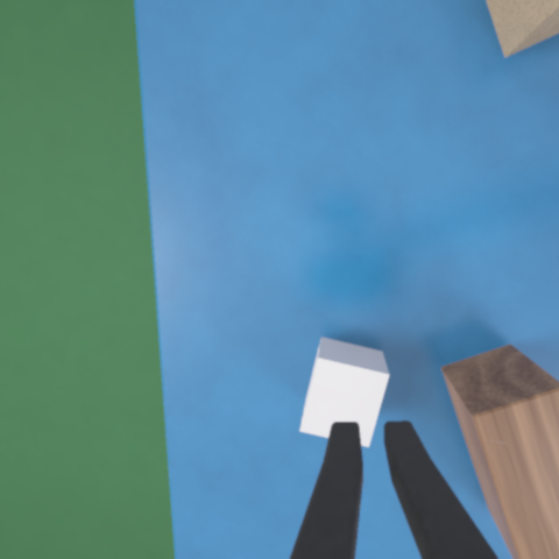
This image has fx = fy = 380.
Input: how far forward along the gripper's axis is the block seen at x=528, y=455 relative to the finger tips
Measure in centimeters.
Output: 3.7 cm in the pointing direction.
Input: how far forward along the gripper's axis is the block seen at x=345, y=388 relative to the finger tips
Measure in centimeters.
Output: 6.0 cm in the pointing direction.
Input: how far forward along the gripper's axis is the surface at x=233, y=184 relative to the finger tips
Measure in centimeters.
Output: 9.4 cm in the pointing direction.
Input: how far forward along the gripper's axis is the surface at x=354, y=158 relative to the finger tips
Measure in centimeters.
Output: 9.3 cm in the pointing direction.
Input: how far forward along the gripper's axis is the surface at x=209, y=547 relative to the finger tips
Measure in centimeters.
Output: 9.0 cm in the pointing direction.
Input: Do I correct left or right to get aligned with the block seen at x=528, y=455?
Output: Right, I think.
